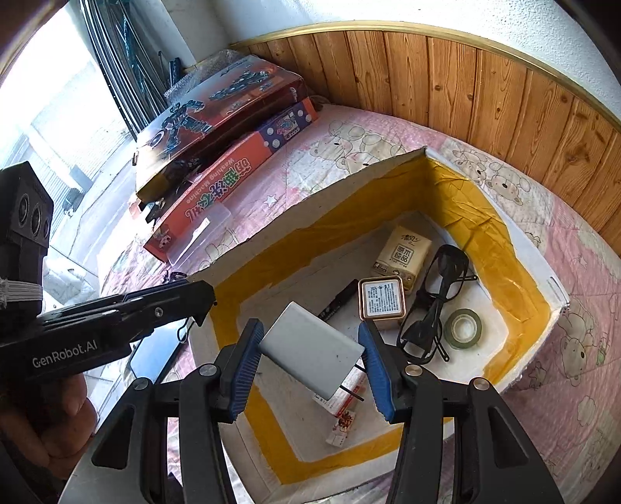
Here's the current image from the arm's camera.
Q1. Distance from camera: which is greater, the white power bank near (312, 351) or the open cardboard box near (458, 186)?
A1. open cardboard box

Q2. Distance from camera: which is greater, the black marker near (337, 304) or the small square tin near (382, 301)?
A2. black marker

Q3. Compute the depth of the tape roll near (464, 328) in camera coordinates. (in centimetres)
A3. 22.8

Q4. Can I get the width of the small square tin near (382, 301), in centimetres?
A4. 4.7

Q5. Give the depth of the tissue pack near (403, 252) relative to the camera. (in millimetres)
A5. 270

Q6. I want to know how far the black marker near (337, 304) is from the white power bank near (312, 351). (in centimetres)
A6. 18.1

